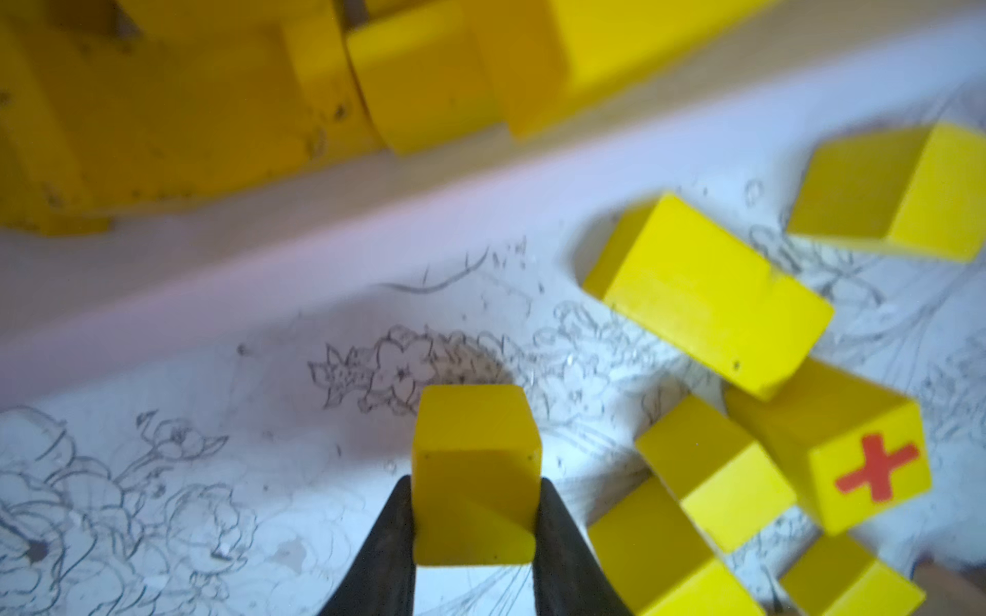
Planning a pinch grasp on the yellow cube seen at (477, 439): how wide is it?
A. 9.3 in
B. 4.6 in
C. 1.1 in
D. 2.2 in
C
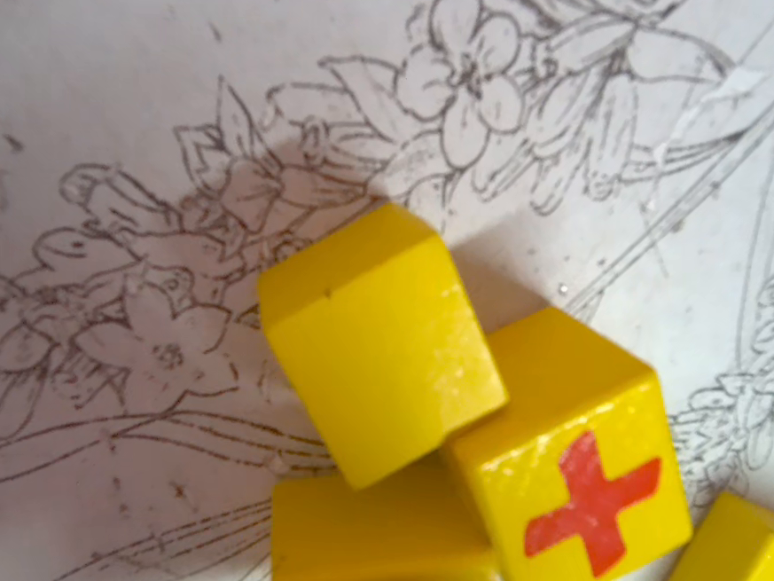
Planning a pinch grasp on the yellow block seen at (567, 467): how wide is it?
1.1 in
